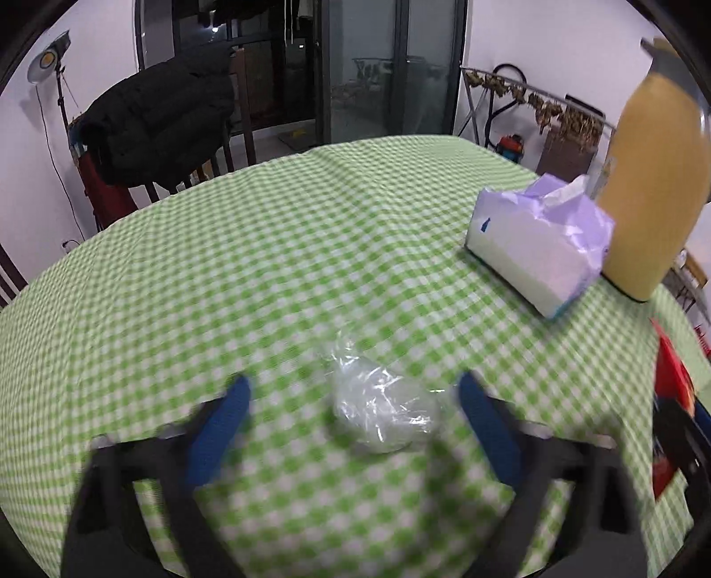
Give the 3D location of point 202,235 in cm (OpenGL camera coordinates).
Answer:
(-13.7, 6.0, -21.9)

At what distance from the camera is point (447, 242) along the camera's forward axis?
212 millimetres

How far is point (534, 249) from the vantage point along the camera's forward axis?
0.476 ft

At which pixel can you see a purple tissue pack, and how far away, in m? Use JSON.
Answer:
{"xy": [538, 249], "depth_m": 0.143}

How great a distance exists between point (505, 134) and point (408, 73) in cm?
103.2

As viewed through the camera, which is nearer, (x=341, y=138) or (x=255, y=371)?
(x=255, y=371)

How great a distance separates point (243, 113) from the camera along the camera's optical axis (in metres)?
0.596

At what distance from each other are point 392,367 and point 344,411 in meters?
0.040

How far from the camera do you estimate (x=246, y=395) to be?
0.111 meters

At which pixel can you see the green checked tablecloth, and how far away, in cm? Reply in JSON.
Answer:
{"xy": [267, 267], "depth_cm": 19.1}

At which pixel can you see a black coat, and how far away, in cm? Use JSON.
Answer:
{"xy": [160, 125], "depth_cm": 44.2}

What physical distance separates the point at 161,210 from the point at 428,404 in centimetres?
34.1

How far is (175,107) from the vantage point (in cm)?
44.2

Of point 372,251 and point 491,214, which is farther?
point 372,251

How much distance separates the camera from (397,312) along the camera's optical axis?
16.6 cm

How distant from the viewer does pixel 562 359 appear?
14.1 cm

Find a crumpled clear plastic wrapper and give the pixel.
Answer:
[382, 409]

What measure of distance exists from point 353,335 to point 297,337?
0.106 ft

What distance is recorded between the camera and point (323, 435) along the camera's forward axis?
0.119 m

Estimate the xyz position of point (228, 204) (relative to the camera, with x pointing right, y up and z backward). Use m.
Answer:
(-0.129, 0.101, -0.252)

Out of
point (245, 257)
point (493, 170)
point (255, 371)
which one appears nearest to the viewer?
point (255, 371)

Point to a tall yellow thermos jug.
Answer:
(653,187)
